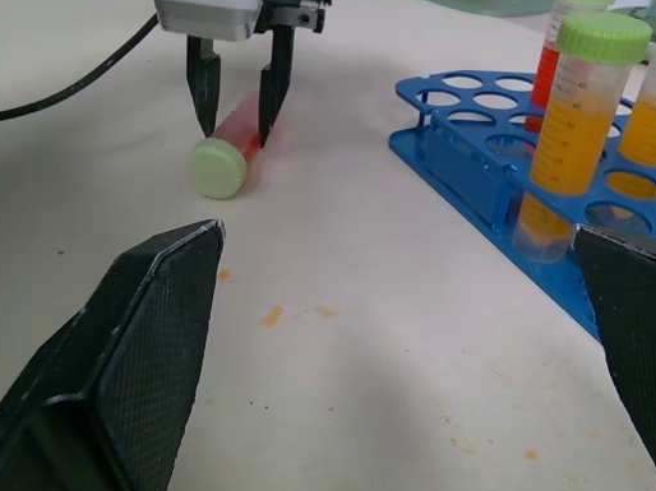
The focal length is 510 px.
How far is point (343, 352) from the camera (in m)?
0.208
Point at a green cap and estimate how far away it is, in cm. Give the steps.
Pixel: (597, 37)
Edges: (560, 29), (646, 46)
Apparent size = √((646 − 560)² + (46 − 29)²) = 88 px
Real size ≈ 3.2 cm
Depth = focal length × real size / apparent size = 510 × 3.2 / 88 = 18.5 cm
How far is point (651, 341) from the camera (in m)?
0.075
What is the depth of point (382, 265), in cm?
25.3
